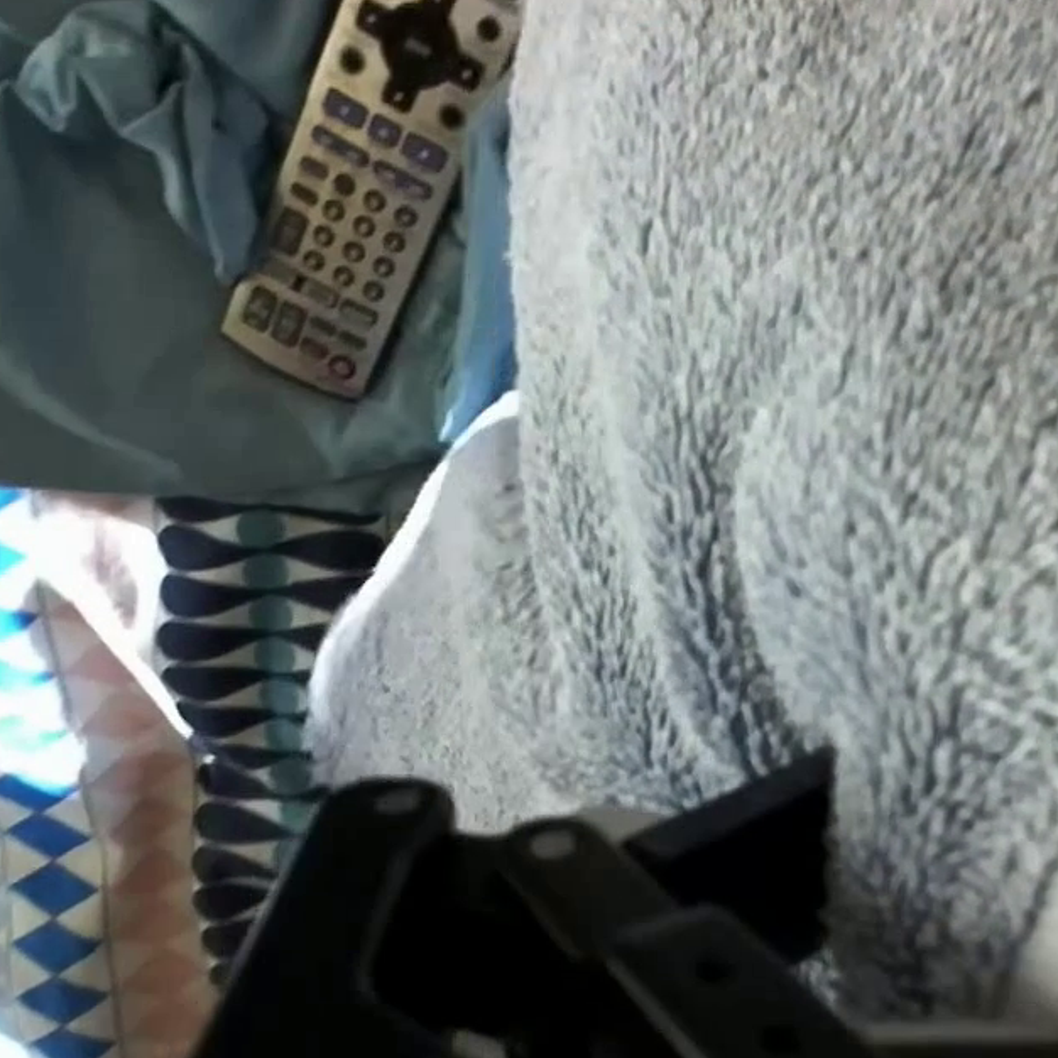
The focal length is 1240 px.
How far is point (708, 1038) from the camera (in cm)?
9.0
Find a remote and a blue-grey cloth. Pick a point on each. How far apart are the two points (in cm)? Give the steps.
Remote: at (370, 196), depth ≈ 40.1 cm
Blue-grey cloth: at (32, 332), depth ≈ 40.5 cm
Offset across the image ≈ 11.9 cm
Depth offset = 40.5 − 40.1 = 0.4 cm
Straight-line distance = √(offset across the image² + depth offset²) = √(11.9² + 0.4²) = 11.9 cm
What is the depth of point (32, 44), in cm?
38.3
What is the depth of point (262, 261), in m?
0.409
